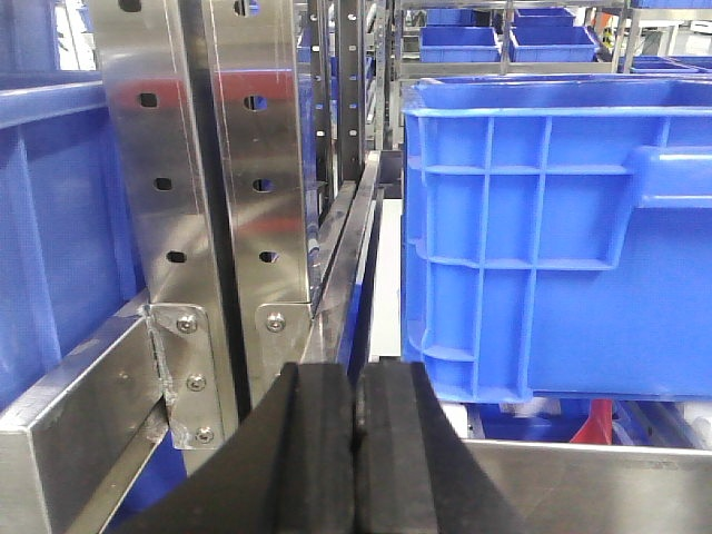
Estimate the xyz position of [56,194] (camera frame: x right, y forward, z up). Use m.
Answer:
(-0.172, 0.330, 0.026)

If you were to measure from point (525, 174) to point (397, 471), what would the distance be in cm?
22.9

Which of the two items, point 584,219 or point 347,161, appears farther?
point 347,161

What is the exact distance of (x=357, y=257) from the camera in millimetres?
505

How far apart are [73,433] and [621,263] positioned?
0.31m

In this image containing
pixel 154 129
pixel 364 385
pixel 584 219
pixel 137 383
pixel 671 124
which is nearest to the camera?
pixel 364 385

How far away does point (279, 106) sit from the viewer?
322 millimetres

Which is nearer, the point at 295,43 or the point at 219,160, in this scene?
the point at 295,43

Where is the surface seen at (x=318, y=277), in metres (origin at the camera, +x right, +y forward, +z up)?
(-0.020, 0.413, -0.029)

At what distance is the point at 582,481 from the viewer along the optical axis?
264 mm

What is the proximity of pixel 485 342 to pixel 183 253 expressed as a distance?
199 millimetres

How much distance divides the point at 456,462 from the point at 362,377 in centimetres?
2.8

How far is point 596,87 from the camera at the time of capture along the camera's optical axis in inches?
25.77

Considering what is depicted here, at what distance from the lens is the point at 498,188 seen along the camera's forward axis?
11.32 inches

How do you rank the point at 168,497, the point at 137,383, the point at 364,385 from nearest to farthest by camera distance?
the point at 168,497 → the point at 364,385 → the point at 137,383

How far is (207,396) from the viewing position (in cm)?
41.0

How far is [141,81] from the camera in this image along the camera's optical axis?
1.024 feet

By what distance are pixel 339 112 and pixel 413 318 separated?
0.67 m

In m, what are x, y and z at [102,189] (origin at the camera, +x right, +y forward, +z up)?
(-0.168, 0.383, 0.034)

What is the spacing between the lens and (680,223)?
28.6cm

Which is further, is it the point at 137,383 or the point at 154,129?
the point at 137,383

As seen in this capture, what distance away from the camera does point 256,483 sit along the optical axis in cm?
7.4

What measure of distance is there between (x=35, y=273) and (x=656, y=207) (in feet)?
1.09
